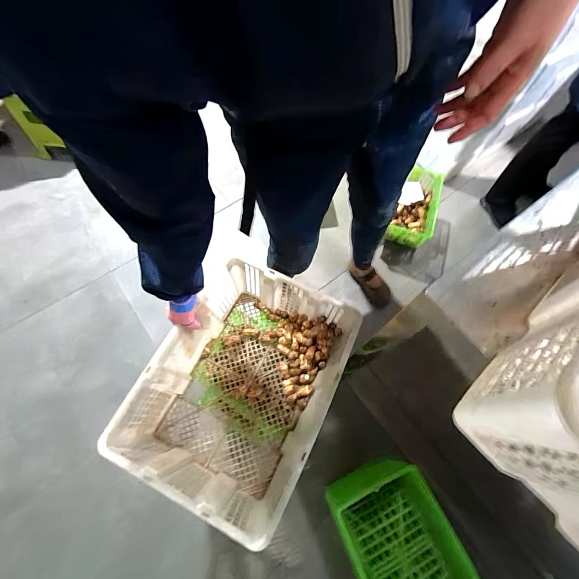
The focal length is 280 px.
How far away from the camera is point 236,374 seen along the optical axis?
719mm

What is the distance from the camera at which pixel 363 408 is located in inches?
39.66

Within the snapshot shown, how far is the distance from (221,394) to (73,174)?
140.6cm

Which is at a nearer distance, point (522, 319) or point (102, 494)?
point (522, 319)

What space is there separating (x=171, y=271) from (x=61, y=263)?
1.142 metres

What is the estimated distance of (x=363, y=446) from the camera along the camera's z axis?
3.133 feet

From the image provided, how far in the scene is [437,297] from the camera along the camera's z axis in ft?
1.122

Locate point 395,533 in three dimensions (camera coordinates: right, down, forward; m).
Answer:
(0.252, 0.580, 0.654)

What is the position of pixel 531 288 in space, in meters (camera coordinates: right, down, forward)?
(0.303, 0.000, 0.351)

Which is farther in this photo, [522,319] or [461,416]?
[522,319]

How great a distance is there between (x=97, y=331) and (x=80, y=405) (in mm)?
279

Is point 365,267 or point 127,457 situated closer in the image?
point 127,457

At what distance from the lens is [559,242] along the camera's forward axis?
381mm

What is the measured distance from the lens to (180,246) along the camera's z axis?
15.82 inches

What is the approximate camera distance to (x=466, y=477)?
781mm

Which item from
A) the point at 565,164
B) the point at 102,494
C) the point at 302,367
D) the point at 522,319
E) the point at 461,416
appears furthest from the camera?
the point at 565,164

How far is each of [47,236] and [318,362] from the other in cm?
140.4

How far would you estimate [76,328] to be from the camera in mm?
1115

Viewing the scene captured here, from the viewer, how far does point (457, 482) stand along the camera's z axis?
0.786 metres

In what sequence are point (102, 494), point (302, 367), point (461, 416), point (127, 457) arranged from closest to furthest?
1. point (461, 416)
2. point (127, 457)
3. point (302, 367)
4. point (102, 494)

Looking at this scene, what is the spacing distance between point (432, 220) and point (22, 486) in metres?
1.753

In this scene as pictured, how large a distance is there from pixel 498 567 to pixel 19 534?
1398 millimetres

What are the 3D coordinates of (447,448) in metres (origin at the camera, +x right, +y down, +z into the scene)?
(0.476, 0.483, 0.837)
